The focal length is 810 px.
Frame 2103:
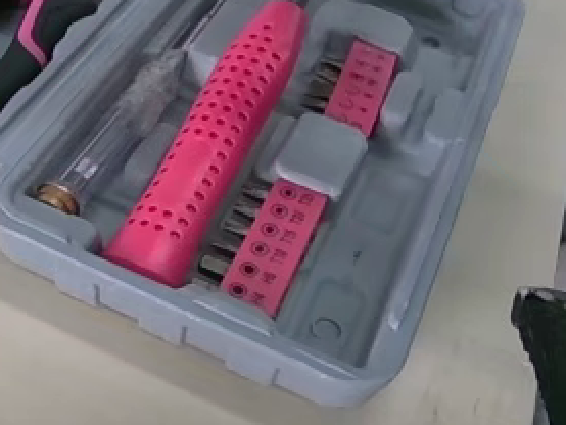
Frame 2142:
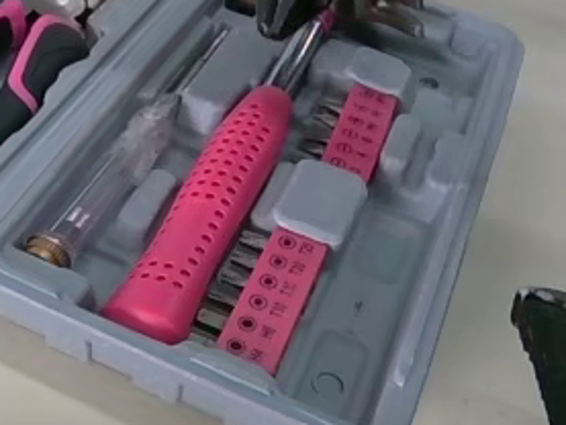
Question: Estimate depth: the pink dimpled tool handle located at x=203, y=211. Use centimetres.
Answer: around 22.6 cm

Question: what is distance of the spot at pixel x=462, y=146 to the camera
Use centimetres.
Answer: around 27.2 cm

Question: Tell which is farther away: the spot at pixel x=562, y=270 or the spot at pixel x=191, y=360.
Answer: the spot at pixel x=562, y=270

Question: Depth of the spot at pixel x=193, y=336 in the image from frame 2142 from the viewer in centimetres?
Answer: around 20.5 cm

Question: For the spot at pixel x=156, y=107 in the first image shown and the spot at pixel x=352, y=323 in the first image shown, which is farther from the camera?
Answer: the spot at pixel x=156, y=107 in the first image shown

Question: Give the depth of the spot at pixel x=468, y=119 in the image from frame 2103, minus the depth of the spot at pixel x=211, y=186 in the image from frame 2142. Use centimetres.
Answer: 3.7 cm

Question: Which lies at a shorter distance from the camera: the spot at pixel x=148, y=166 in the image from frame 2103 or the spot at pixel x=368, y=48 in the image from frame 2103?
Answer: the spot at pixel x=148, y=166 in the image from frame 2103

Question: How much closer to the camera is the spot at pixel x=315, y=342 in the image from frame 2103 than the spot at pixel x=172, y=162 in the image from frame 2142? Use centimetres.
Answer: 3.9 cm

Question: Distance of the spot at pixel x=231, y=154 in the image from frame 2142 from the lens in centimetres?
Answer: around 24.5 cm

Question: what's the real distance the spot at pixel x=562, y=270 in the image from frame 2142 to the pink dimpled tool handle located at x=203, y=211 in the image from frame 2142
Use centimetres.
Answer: around 12.0 cm

